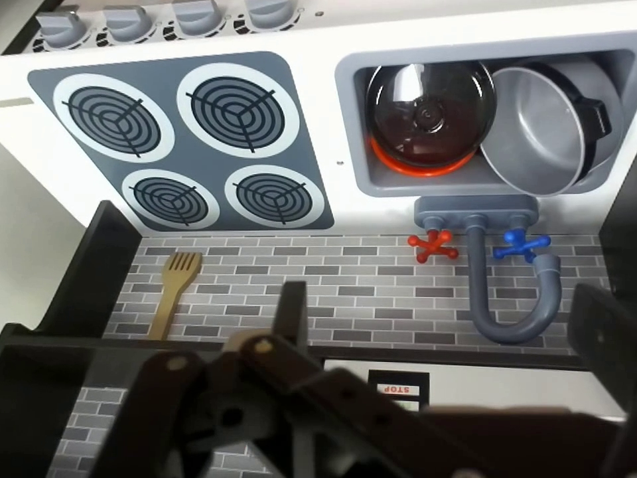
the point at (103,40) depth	48.5 cm
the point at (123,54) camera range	45.2 cm
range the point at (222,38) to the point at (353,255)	28.2 cm
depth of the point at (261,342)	11.7 cm
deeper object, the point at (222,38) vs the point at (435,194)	the point at (435,194)
